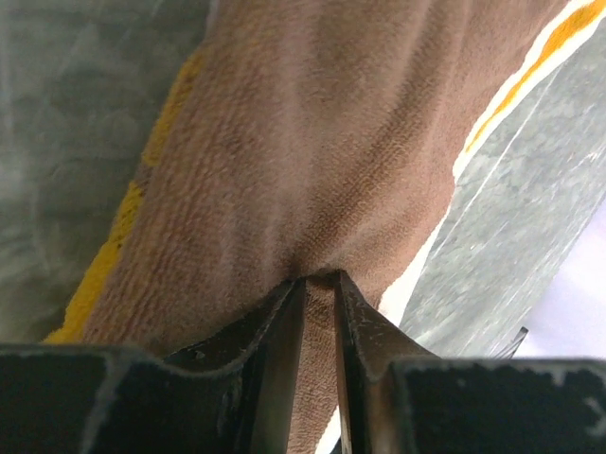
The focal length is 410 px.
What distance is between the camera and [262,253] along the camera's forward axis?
115mm

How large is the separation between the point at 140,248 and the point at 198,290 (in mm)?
20

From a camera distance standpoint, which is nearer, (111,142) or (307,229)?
(111,142)

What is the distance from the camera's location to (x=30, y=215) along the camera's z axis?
0.086 m

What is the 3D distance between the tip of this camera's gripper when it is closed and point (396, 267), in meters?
0.035

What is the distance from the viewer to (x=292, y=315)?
0.381ft

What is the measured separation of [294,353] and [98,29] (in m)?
0.093

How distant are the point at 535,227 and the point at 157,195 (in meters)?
0.353

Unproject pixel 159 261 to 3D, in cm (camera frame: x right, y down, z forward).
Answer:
(-3.2, 0.8, 9.5)

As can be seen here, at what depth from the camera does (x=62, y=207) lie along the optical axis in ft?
0.292

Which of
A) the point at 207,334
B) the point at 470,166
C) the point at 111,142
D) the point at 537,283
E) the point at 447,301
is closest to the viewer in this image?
the point at 111,142

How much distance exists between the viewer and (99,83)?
3.19 inches

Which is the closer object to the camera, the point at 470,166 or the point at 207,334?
the point at 207,334

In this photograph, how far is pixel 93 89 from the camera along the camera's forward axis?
3.19 inches

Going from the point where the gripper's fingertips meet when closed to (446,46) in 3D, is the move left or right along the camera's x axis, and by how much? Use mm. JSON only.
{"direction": "right", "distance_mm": 36}

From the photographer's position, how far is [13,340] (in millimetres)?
97

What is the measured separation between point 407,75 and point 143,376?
10.4 cm

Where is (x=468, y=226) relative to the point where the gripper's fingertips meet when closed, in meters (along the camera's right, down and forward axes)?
(0.096, -0.019, 0.092)

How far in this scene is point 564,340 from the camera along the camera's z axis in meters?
0.627

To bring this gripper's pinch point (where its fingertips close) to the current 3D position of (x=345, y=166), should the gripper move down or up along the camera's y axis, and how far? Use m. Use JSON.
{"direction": "up", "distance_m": 0.035}

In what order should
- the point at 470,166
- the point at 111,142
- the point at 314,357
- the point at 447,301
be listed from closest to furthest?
1. the point at 111,142
2. the point at 314,357
3. the point at 470,166
4. the point at 447,301

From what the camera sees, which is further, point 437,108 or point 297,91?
point 437,108

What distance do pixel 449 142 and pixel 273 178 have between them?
7.5 centimetres

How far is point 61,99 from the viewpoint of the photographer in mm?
79

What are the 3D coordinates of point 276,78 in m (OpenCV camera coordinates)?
(-0.006, -0.033, 0.091)

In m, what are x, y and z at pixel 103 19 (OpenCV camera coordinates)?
(-0.036, -0.037, 0.076)

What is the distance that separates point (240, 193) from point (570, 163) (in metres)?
0.324
